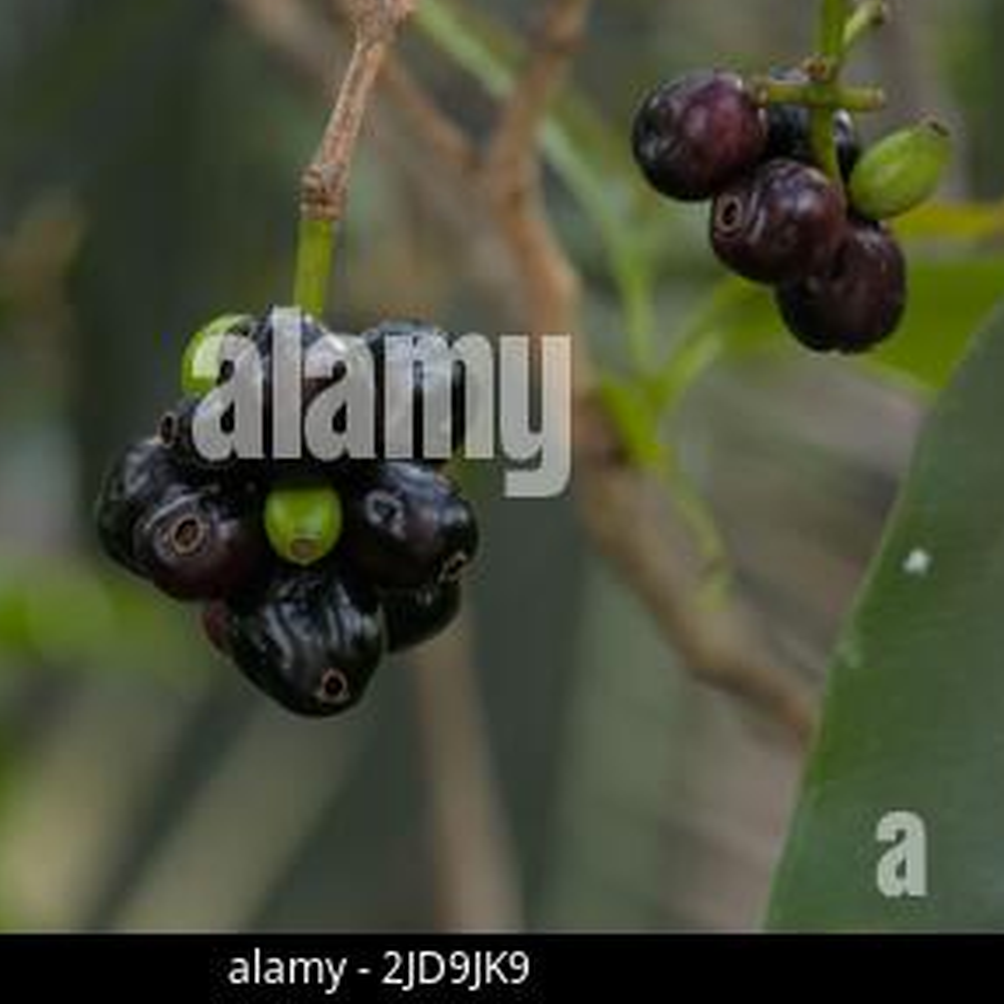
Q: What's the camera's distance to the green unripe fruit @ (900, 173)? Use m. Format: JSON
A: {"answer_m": 0.444}
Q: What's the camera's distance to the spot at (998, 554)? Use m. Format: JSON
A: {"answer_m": 0.452}
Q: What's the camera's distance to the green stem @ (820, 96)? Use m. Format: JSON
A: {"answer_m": 0.437}
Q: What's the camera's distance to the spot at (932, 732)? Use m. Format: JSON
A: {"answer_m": 0.452}
